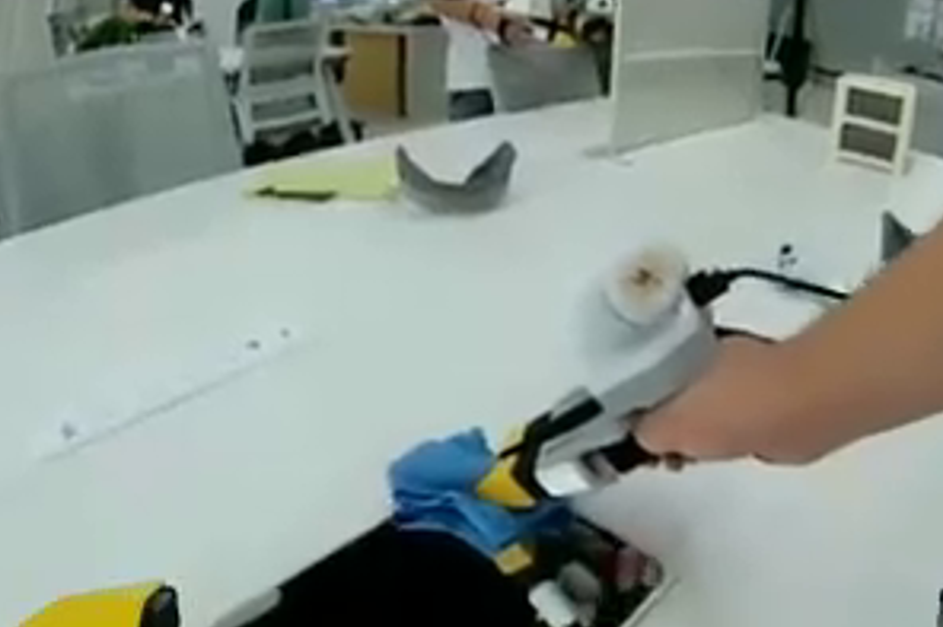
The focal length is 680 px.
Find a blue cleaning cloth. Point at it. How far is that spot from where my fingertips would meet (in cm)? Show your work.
Where the fingertips would meet: pixel (530, 560), depth ~ 12.4 cm
Blue cleaning cloth: pixel (434, 475), depth ~ 41.2 cm
Forward = object depth - fingertip depth = 41.2 - 12.4 = 28.8 cm
Right of the fingertips ~ -6.6 cm
Down from the fingertips ~ 6.0 cm
Straight-line distance = sqrt(forward**2 + right**2 + down**2) = sqrt(28.8**2 + (-6.6)**2 + 6.0**2) = 30.1 cm
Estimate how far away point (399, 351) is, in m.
0.605
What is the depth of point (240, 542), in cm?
38.2
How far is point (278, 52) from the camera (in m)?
2.847
